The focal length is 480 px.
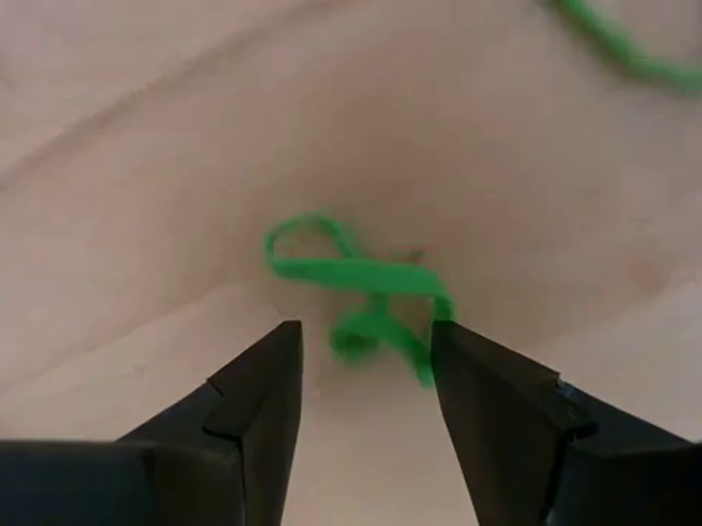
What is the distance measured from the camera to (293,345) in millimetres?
91

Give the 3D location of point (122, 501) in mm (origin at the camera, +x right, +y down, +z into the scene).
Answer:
(-18, 18, 35)

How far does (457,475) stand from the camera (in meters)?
0.126

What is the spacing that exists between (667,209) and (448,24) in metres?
0.063

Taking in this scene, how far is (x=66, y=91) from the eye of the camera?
0.100 metres

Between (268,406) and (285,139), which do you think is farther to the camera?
(285,139)

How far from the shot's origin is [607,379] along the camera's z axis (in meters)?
0.118

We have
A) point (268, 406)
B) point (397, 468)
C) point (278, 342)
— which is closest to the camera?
point (268, 406)

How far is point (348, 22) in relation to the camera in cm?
9.7

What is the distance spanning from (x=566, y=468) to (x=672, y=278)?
73 mm

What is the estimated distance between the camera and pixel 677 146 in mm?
103

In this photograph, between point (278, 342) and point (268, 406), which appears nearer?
point (268, 406)

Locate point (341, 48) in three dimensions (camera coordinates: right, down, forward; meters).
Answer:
(-0.002, -0.044, 0.098)

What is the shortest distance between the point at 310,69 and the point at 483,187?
4.5cm

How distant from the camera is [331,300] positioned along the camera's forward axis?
0.113 metres

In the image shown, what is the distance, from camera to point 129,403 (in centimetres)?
12.1

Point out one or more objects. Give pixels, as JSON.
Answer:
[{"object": "green band", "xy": [364, 275]}]

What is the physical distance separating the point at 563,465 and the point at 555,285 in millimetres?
59
